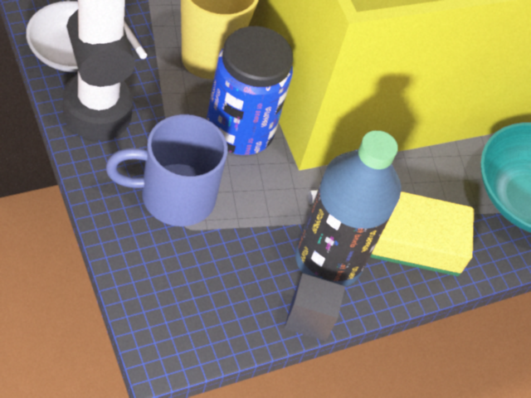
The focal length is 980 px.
Could you estimate how far the jar seen at (250, 88) is from the camera?
36.4 inches
Please tell me the depth of the sponge seen at (427, 235) as seen from the camera.
37.4 inches
What's the distance between the mug seen at (182, 157) and the jar seen at (250, 88)?
4.3 inches
What's the depth of the bottle seen at (350, 211) in this frame?
32.9 inches
